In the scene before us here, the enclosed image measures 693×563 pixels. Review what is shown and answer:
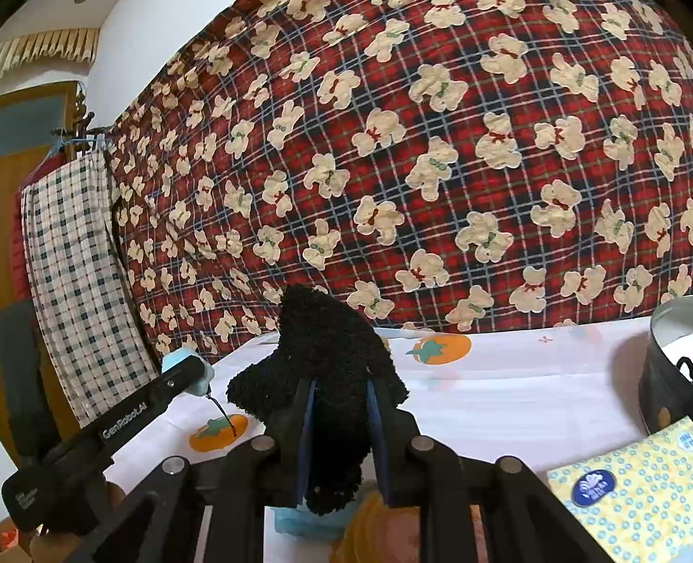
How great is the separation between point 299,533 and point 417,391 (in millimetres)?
211

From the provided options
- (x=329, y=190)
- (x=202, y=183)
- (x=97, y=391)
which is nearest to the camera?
(x=329, y=190)

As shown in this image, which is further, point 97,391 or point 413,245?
point 97,391

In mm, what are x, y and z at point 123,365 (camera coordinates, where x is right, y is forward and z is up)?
(-749, 751, -261)

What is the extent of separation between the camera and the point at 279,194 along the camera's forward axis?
0.469 meters

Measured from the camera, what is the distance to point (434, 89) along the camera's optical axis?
315mm

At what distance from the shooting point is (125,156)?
0.684 metres

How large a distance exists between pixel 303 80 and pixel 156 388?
46.6 centimetres

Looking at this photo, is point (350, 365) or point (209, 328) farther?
point (209, 328)

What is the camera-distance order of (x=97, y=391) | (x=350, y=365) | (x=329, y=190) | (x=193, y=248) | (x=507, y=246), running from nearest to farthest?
(x=350, y=365), (x=507, y=246), (x=329, y=190), (x=193, y=248), (x=97, y=391)

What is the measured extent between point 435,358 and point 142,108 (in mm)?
954

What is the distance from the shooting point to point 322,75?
1.234 feet

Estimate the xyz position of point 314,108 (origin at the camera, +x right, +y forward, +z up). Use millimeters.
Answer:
(-47, 393, 266)

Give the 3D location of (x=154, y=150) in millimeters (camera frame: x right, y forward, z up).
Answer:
(-505, 611, 365)

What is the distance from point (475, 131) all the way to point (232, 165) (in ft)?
1.358

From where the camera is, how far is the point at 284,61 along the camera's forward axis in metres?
0.403

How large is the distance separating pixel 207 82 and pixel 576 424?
0.808 m

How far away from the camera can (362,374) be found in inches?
4.53

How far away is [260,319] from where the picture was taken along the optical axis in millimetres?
654

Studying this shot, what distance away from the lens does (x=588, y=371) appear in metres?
0.241

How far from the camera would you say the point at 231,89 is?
0.465m

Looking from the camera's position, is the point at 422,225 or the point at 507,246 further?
the point at 422,225

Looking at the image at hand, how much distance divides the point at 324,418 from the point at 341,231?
13.97 inches
